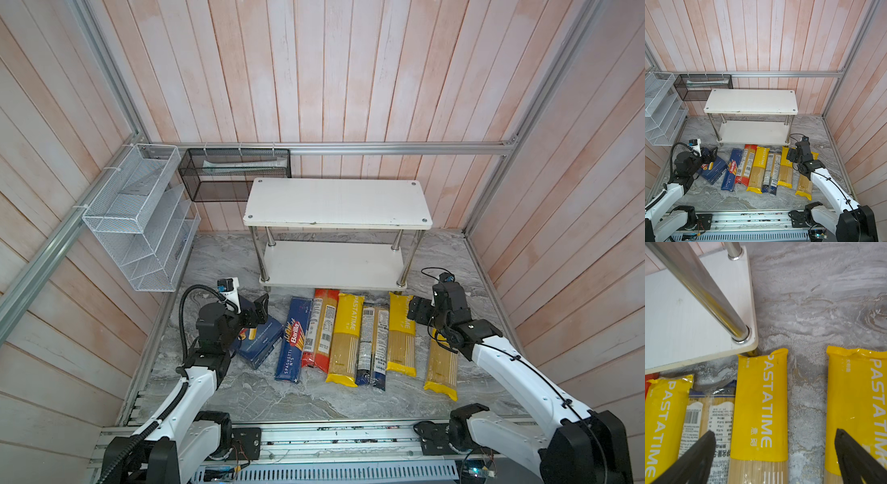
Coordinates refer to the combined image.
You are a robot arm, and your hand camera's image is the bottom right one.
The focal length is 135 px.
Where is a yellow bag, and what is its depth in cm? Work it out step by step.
Position in the image: (759, 405)
Edges: (733, 416), (787, 416)
Span in pixels = 787 − 733 = 54 px
Real span ≈ 8.2 cm
Distance = focal length × real span ÷ span in pixels = 135 × 8.2 ÷ 54 = 20.5 cm
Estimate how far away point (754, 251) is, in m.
0.339
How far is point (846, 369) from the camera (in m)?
0.198
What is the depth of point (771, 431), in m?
0.195
